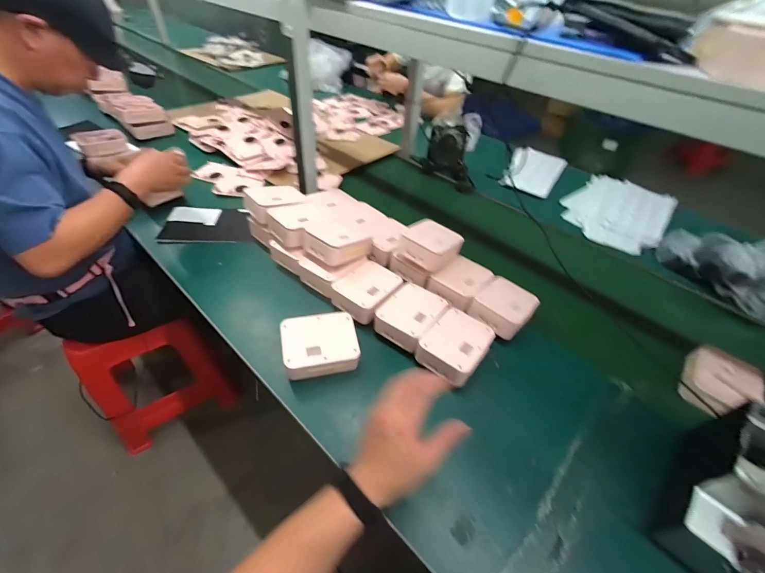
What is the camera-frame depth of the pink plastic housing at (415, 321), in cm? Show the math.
Edge pixels: (427, 290), (388, 340)
Real size across the view: about 12.3 cm
Apparent size = sqrt((427 - 388)^2 + (340 - 290)^2) = 63 px
Focal length: about 340 px
Depth = focal length * real size / apparent size = 340 * 12.3 / 63 = 66.4 cm
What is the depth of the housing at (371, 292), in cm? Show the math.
Edge pixels: (381, 265), (343, 311)
Real size across the view: about 12.0 cm
Apparent size = sqrt((381 - 343)^2 + (311 - 265)^2) = 60 px
Depth = focal length * real size / apparent size = 340 * 12.0 / 60 = 68.0 cm
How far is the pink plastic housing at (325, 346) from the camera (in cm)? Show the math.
Edge pixels: (281, 351), (358, 338)
Real size across the view: about 13.9 cm
Apparent size = sqrt((358 - 281)^2 + (351 - 338)^2) = 78 px
Depth = focal length * real size / apparent size = 340 * 13.9 / 78 = 60.6 cm
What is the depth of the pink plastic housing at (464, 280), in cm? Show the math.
Edge pixels: (431, 276), (471, 301)
Real size across the view: about 10.2 cm
Apparent size = sqrt((471 - 431)^2 + (301 - 276)^2) = 47 px
Depth = focal length * real size / apparent size = 340 * 10.2 / 47 = 73.8 cm
